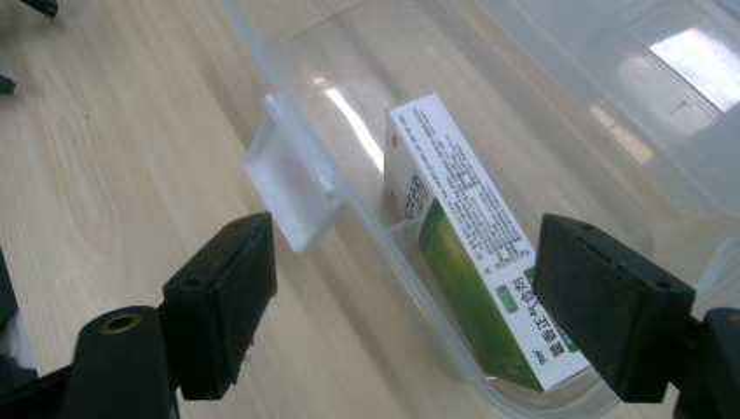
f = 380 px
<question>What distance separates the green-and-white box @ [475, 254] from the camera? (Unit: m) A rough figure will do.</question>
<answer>0.16 m</answer>
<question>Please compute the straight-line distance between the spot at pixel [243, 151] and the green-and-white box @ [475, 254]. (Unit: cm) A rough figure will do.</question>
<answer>20 cm</answer>
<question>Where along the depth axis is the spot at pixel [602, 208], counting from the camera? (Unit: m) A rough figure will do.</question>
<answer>0.27 m</answer>
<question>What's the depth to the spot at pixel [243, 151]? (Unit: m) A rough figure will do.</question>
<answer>0.29 m</answer>
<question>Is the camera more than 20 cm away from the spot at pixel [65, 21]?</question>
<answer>yes</answer>
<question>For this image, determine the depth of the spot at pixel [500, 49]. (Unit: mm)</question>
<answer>313 mm</answer>
